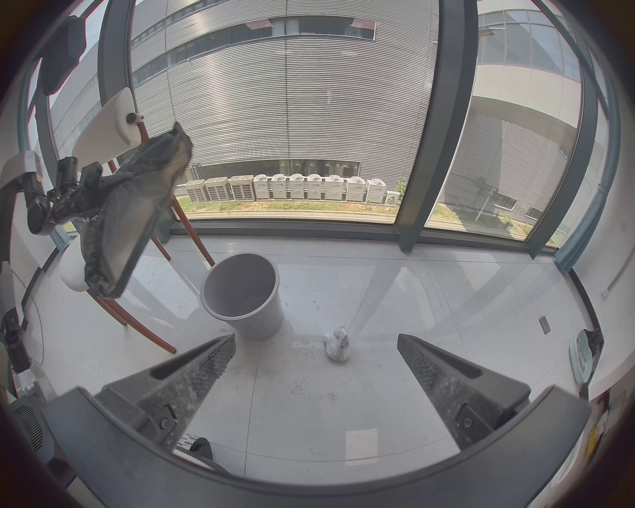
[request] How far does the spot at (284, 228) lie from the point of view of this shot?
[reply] 0.855 m
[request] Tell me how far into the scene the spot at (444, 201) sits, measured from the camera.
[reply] 0.753 m
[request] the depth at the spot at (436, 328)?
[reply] 0.538 m
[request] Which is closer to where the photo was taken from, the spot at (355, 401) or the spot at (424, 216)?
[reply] the spot at (355, 401)
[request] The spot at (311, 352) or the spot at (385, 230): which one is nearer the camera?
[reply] the spot at (311, 352)
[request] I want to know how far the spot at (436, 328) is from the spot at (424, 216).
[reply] 0.458 m
